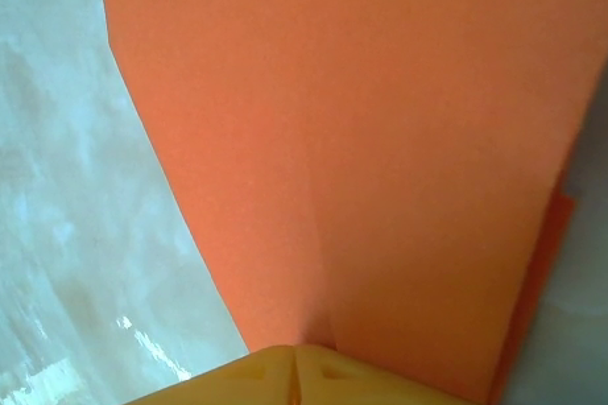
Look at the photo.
(1) Is the paper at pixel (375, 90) positioned to the left or right of the gripper in this frame?
Solution: right
